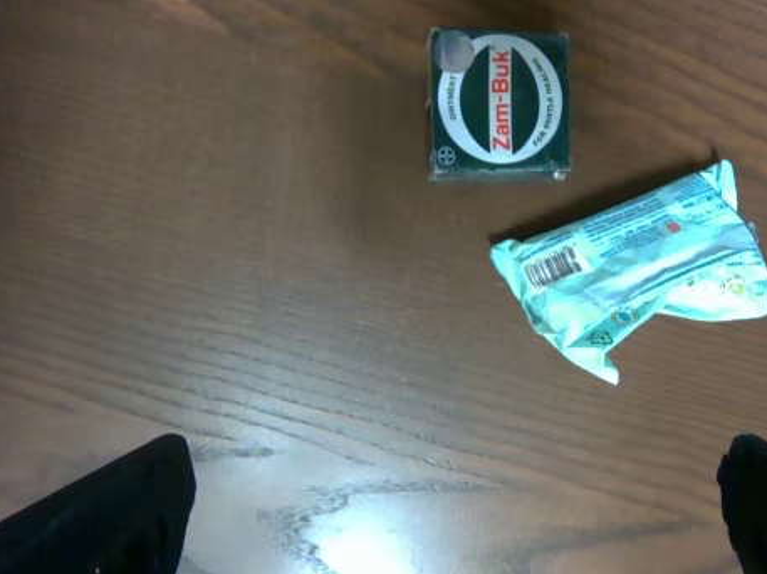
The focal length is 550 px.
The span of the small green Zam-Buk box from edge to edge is 0.062 m.
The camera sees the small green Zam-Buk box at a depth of 0.237 m.
